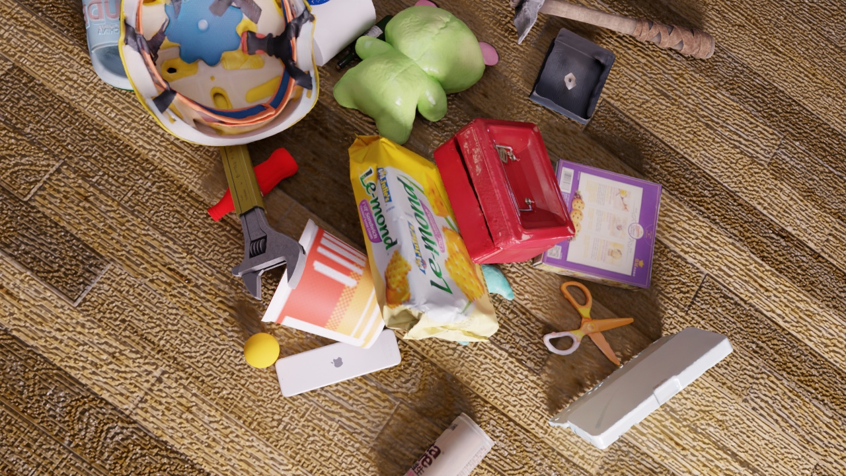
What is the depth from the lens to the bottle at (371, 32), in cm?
80.1
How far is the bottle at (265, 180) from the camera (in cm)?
73.8
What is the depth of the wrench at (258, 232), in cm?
67.7
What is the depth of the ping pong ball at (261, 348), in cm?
70.1
